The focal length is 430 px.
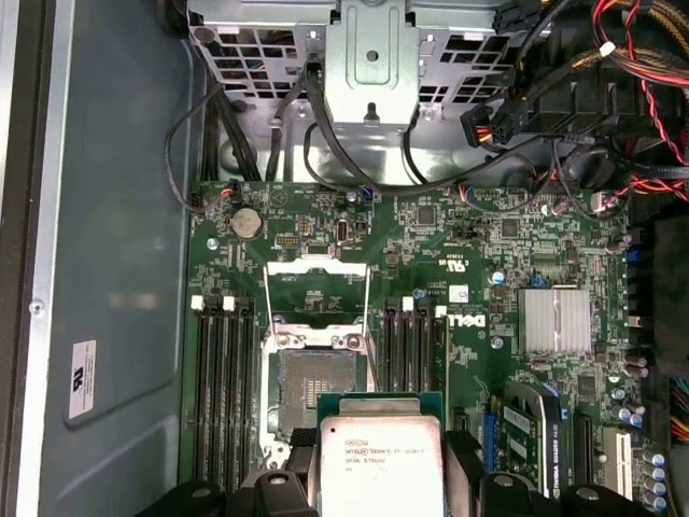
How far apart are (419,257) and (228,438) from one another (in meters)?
0.175

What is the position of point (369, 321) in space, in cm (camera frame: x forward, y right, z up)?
(28.8, 1.7, -3.9)

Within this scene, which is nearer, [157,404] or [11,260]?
[11,260]

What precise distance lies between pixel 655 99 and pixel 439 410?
0.203 meters

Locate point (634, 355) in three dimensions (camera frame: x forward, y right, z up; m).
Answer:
(0.281, 0.193, -0.061)

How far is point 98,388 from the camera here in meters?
0.189

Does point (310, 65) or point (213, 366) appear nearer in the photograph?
point (310, 65)

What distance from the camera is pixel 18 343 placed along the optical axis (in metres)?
0.139

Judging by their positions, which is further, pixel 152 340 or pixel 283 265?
pixel 283 265

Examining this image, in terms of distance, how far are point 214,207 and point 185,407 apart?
0.447 feet

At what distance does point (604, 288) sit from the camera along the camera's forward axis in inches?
11.46

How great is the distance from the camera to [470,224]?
0.294m

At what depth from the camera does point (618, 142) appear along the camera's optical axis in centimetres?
29.1

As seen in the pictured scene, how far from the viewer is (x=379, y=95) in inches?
8.52

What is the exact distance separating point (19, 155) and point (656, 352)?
338mm

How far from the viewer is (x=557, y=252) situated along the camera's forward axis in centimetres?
29.3

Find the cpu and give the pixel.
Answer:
(379, 473)

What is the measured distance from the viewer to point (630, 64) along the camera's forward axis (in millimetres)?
193
